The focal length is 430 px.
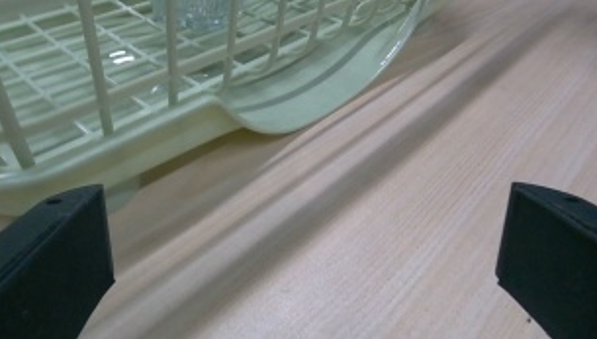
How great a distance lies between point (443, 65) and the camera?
32.8 cm

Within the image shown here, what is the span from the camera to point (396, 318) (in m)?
0.165

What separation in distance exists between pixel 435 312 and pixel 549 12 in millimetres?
372

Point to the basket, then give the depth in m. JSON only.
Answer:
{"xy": [53, 169], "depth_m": 0.144}

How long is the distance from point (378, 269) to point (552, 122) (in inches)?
6.86

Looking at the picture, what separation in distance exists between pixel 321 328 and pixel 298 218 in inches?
2.17

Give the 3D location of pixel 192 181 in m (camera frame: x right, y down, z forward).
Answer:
(-0.054, 0.006, 0.213)

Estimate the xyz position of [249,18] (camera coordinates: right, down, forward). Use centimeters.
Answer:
(-3.8, -11.4, 32.1)

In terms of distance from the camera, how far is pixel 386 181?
22.4cm

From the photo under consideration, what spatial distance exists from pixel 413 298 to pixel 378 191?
0.062 metres

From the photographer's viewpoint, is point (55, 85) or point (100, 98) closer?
point (100, 98)

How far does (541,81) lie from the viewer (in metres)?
0.319

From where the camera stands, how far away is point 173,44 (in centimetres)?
15.2

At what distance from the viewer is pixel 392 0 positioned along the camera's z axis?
30.2cm

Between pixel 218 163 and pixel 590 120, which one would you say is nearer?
pixel 218 163

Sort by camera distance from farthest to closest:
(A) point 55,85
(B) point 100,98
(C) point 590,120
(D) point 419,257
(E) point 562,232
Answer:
(C) point 590,120 > (A) point 55,85 > (D) point 419,257 > (B) point 100,98 > (E) point 562,232

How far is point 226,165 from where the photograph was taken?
8.85 inches

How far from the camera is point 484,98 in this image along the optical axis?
0.969 ft
